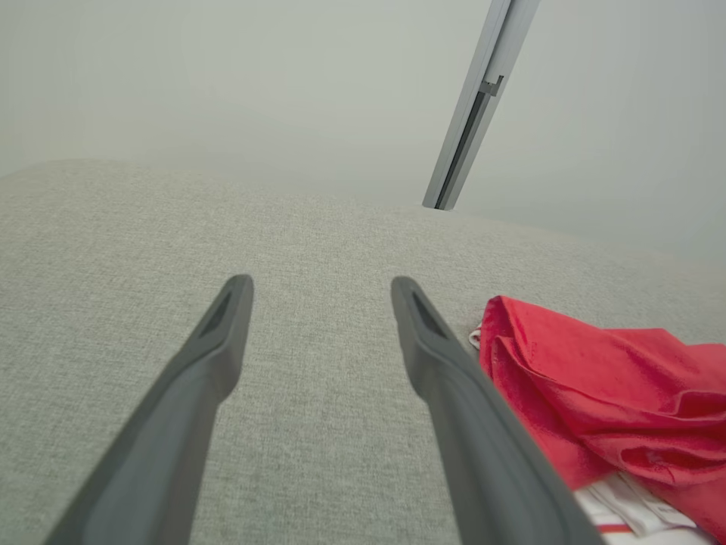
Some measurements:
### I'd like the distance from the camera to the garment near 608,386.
21.3 cm.

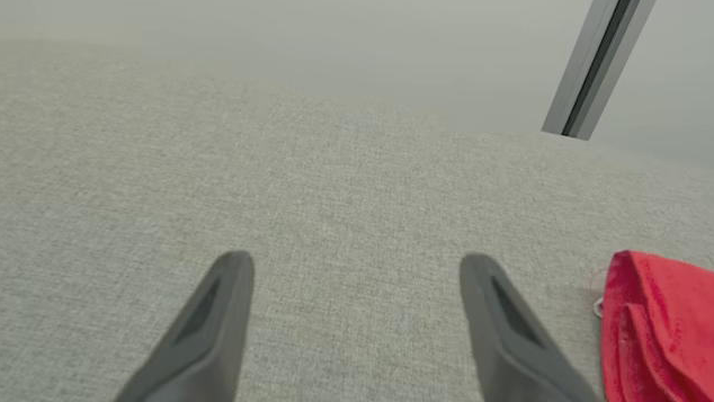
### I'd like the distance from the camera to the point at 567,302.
24.9 cm.

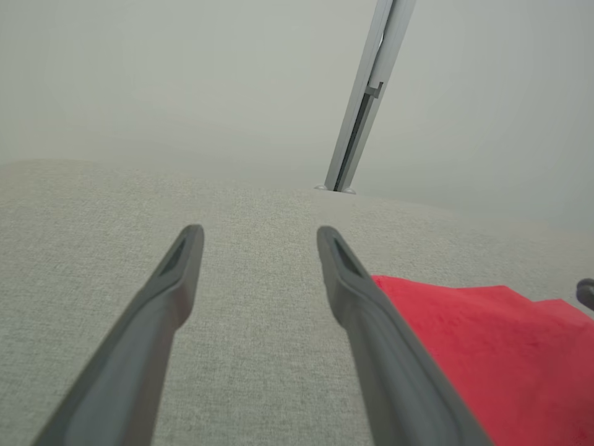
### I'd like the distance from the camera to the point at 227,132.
69.3 cm.

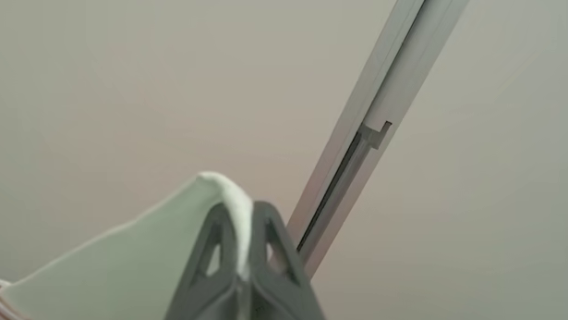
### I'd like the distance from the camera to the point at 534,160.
59.5 cm.

